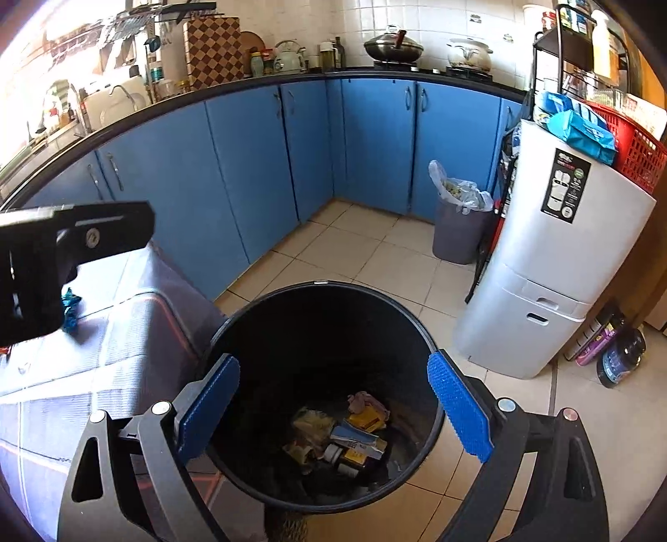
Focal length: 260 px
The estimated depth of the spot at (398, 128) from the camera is 39.9 in.
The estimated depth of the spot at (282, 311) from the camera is 11.2 in.
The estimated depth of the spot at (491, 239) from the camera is 27.9 in.
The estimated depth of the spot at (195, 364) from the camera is 8.2 in.
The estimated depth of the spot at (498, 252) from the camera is 21.9 in.
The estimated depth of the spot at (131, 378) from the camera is 4.8 in.
